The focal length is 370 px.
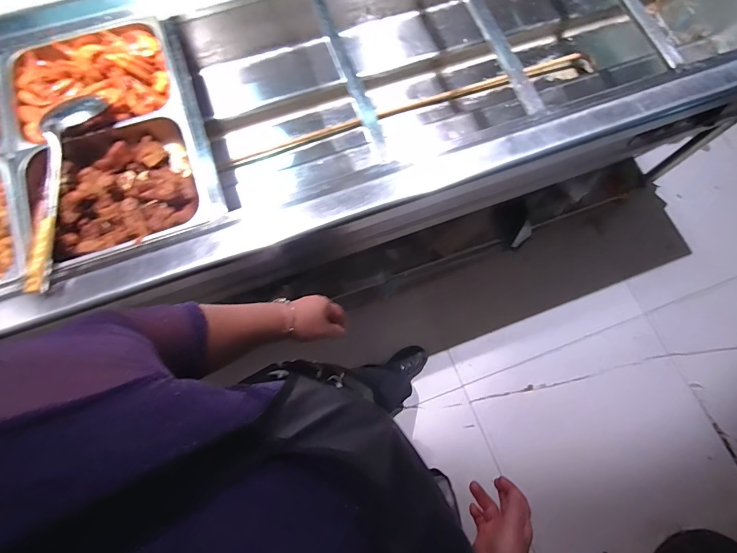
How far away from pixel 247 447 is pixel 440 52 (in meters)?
1.072

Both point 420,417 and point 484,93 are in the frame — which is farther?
point 420,417

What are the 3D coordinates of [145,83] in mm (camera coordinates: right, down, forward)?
(-457, -396, 752)

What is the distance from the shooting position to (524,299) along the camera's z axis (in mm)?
1435

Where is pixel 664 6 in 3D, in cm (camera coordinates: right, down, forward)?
(84.1, -76.6, 103.8)

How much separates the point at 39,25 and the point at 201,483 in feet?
3.418

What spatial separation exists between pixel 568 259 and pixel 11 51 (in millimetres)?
1744

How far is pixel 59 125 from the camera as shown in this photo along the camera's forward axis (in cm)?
63.2

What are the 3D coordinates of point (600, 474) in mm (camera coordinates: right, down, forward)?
(799, 682, 1261)

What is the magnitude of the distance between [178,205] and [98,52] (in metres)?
0.380

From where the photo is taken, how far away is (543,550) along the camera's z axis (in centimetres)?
123.7

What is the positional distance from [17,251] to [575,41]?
1.401m

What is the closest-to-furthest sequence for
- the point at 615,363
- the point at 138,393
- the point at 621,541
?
the point at 138,393, the point at 621,541, the point at 615,363

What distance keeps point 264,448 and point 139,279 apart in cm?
52.0

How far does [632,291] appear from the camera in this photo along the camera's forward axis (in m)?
1.452

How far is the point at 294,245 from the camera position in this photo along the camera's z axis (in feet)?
2.252

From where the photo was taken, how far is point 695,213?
1503mm

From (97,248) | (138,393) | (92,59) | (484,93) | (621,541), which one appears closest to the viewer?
(138,393)

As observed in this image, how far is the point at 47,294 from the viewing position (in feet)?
1.962

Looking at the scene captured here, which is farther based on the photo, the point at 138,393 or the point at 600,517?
the point at 600,517

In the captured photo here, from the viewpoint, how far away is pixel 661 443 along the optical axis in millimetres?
1266

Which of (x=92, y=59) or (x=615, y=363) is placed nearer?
(x=92, y=59)

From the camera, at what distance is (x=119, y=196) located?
0.683 m
